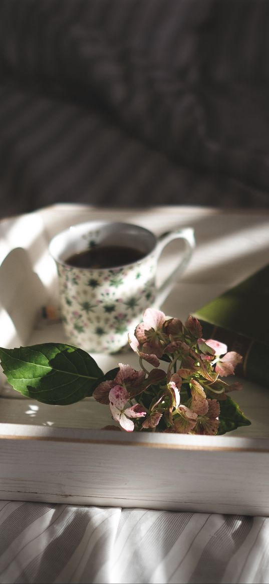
### How much more distant than the hydrangea flower cluster at (171, 382) is the cup handle at (181, 265)? A rough figure will do. Tell me briefly.
Around 15cm deeper.

### Please report the distance between the lens and the teacup at (110, 279). A rough figure will do. Tell me briefly.
57cm from the camera.

### Is the point at (8, 494) at a shallower depth than the cup rim at (101, 225)?
Yes.

### Is distance camera to the point at (37, 479) smaller than 100cm?
Yes.

### At what distance from the camera does the point at (149, 481) appear? A rough figure will do. Tell me briefly.
Depth: 48cm.

### Find the depth of the point at (224, 464). A rough figure will do. Tell me briefly.
46cm or so.

